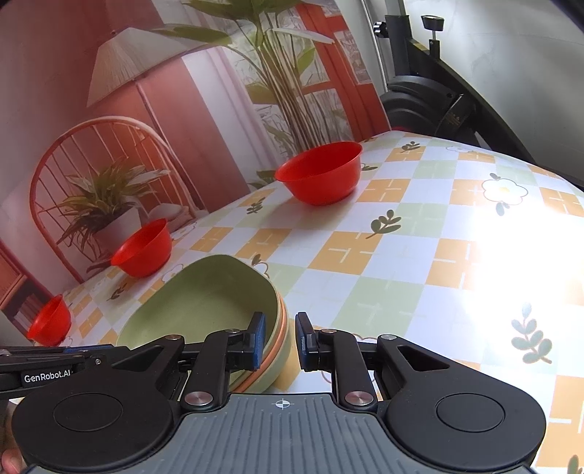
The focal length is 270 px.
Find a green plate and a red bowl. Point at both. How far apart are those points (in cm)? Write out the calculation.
Green plate: pixel (215, 293), depth ≈ 21.6 cm
Red bowl: pixel (335, 180), depth ≈ 30.1 cm
Offset in the image plane ≈ 16.4 cm
Depth offset = 30.1 − 21.6 = 8.5 cm
Total distance = √(offset in the image plane² + depth offset²) = √(16.4² + 8.5²) = 18.5 cm
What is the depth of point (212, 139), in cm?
56.3
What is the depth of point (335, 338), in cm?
9.3
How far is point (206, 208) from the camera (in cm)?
64.4
